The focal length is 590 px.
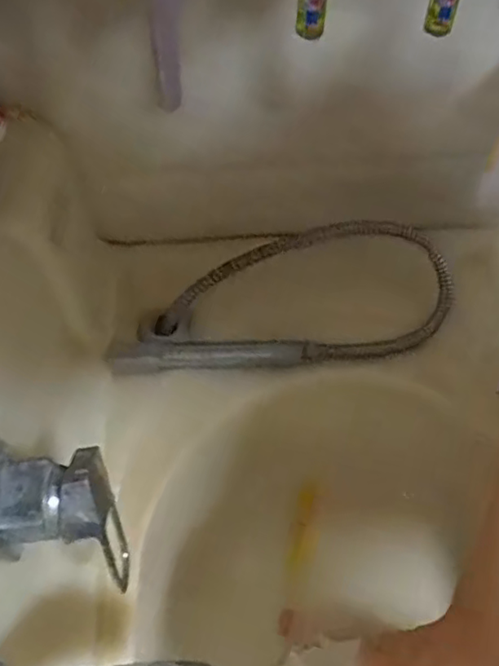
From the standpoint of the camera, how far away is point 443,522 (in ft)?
1.90

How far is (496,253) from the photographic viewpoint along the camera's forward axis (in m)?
0.64

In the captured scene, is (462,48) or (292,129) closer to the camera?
(462,48)

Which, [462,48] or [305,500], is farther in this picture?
[305,500]

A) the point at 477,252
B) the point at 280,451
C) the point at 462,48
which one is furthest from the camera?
the point at 477,252

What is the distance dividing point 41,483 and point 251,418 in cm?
24.9

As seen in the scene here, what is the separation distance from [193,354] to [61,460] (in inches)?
5.48

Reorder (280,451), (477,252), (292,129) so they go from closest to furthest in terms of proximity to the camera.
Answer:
(292,129)
(280,451)
(477,252)

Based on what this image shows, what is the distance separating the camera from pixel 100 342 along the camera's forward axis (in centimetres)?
53.5

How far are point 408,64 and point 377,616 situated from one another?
0.52 metres

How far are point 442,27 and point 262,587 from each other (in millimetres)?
510

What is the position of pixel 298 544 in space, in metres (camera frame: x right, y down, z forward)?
(0.049, 0.210, 0.595)

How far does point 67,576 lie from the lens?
0.44 metres

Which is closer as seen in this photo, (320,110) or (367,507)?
(320,110)

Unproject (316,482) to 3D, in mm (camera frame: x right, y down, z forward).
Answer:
(67, 147, 588)

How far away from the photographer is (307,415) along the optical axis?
568 millimetres

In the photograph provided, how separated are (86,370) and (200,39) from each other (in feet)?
0.93

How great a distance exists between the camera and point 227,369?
21.53 inches

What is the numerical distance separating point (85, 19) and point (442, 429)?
450 millimetres

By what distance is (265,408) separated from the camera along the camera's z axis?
56.6 centimetres

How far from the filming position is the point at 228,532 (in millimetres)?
591

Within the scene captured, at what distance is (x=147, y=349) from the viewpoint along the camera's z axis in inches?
21.25

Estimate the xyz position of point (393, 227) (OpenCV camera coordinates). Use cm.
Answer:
(14.1, -10.3, 56.7)
